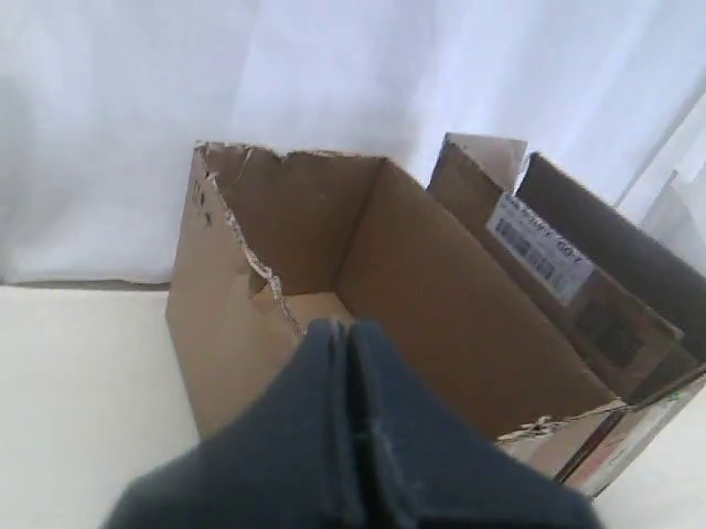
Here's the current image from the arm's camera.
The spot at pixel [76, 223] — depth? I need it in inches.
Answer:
About 20.7 inches
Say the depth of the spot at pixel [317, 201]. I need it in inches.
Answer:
About 24.2 inches
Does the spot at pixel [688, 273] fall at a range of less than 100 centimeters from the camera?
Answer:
Yes
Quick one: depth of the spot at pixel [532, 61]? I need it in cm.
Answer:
About 65.8 centimeters
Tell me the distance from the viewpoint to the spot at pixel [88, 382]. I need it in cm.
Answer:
About 48.4 centimeters
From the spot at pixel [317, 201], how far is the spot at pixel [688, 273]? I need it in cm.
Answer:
About 36.3 centimeters
